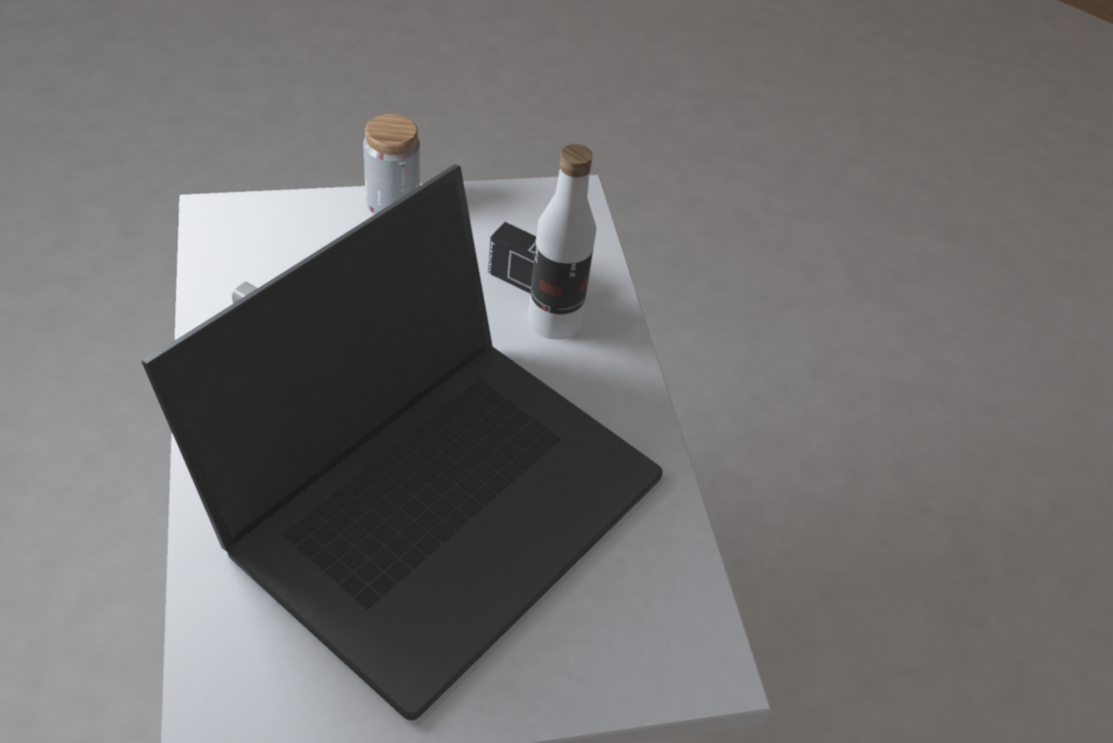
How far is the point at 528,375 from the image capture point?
47.12 inches

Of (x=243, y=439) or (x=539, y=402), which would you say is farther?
(x=539, y=402)

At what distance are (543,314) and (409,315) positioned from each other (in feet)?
0.580

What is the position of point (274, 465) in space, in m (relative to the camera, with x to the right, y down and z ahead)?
(-0.255, 0.084, 1.035)

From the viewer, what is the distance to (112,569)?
2.037 m

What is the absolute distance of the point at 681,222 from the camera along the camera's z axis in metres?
2.795

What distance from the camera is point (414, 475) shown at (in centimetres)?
109.9

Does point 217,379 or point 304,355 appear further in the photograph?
point 304,355

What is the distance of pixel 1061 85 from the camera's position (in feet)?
10.990

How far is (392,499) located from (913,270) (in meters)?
1.996

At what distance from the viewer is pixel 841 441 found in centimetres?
238.8

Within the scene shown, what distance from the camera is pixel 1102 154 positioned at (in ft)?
10.316

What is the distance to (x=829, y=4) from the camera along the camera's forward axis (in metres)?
3.525

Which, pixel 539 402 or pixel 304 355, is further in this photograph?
pixel 539 402

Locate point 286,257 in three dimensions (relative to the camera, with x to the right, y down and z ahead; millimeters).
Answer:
(-305, -128, 1293)

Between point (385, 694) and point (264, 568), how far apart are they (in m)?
0.164

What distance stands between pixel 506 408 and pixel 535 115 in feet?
6.523
